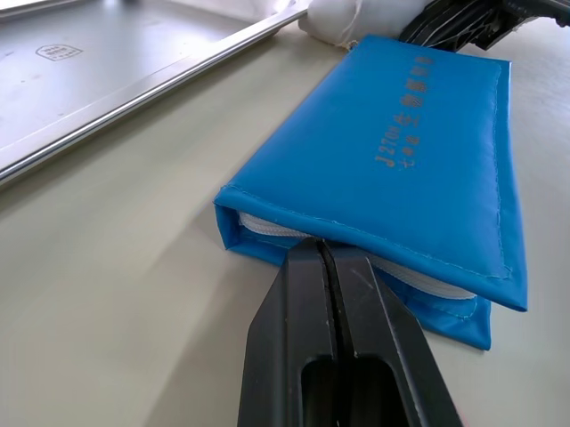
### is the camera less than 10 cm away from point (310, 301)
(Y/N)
Y

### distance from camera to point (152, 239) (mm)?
109 mm

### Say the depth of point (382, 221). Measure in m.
0.092 m

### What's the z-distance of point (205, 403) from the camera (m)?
0.080 m

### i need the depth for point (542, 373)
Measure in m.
0.092 m

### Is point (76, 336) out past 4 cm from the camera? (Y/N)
Y

